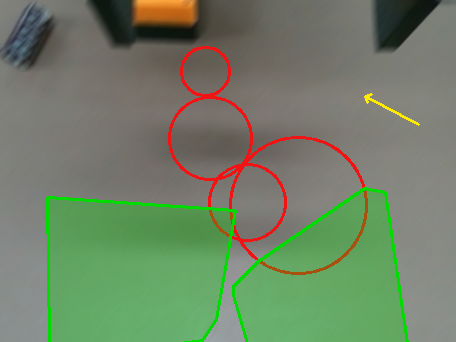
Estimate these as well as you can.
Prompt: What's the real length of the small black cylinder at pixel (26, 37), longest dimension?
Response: 6.6 centimetres

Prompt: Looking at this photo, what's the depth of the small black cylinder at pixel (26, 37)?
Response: 43.1 centimetres

